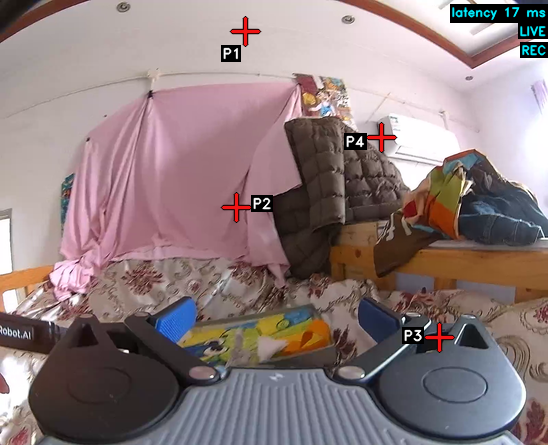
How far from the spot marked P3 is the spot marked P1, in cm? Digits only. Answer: 202.7
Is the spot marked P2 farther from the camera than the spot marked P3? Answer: yes
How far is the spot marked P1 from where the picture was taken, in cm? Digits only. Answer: 137.5
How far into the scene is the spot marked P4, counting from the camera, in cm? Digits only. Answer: 158.2
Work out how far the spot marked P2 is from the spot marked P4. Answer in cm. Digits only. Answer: 114.1
